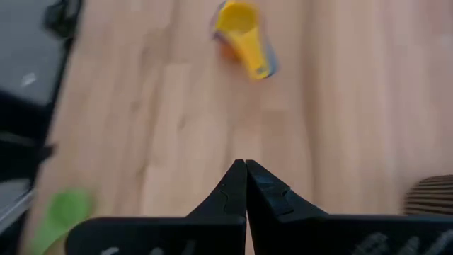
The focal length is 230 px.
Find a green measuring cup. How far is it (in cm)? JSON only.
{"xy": [69, 209], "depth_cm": 35.4}
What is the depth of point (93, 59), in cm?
44.7
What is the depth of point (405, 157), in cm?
34.2
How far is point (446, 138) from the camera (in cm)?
34.3
